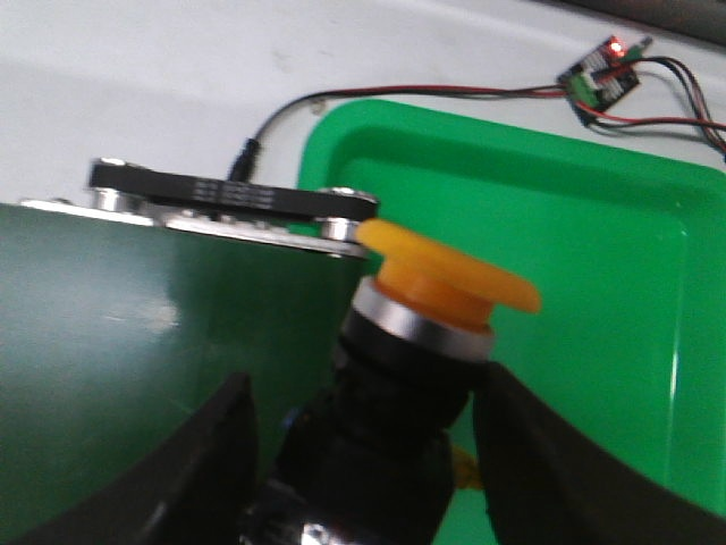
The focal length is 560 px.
### Guess how far the spot at pixel column 496, row 413 is from the lens. Give it in cm. Use a full sentence.
The distance between the lens and the spot at pixel column 496, row 413 is 9.8 cm.

### Find the distance between the button near column 414, row 376 and the camera. Give it in cm. Use a full sentence.
In this image, the depth of the button near column 414, row 376 is roughly 10.0 cm.

### Quick one: depth of the spot at pixel column 166, row 352? Give it in cm. Use a full sentence.
The z-distance from the camera to the spot at pixel column 166, row 352 is 20.4 cm.

### Compare the depth of the spot at pixel column 213, row 421 and the spot at pixel column 222, row 48; which is closer to the camera? Use a full sentence.
Of the spot at pixel column 213, row 421 and the spot at pixel column 222, row 48, the shallower in depth is the spot at pixel column 213, row 421.

### Using depth, how far is the spot at pixel column 222, row 48 from the button near column 414, row 376? Give it in cm. Use a full sentence.
The spot at pixel column 222, row 48 and the button near column 414, row 376 sit about 24.2 cm from each other.

### What distance is the spot at pixel column 403, row 200 from the camera at? Give it in cm. Use a full sentence.
The spot at pixel column 403, row 200 sits 29.8 cm from the camera.

